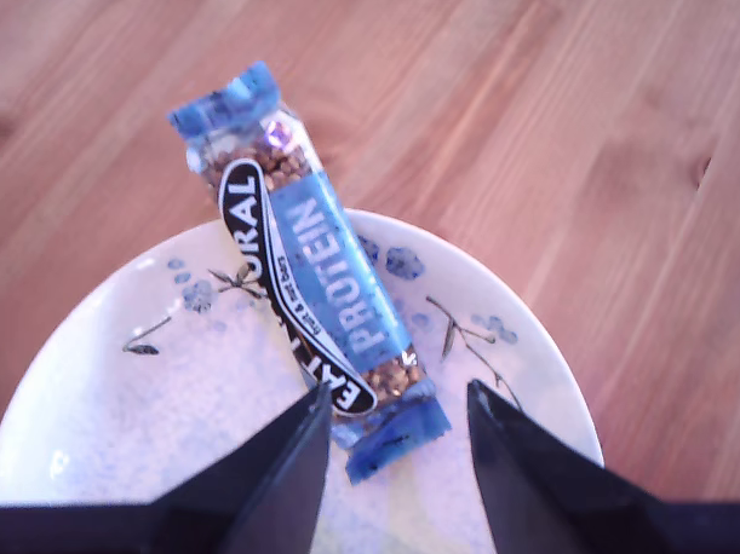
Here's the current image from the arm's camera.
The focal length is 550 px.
> Tell me how far into the scene the flowered plate near (120, 432) sits, measured from the camera.
0.197 m.
> Tell me the distance from the camera to point (161, 393).
0.204 m.
> Please report the distance between the lens and the bar near (314, 287).
0.179 m.
> Please report the distance between the lens and point (279, 391).
0.208 m.
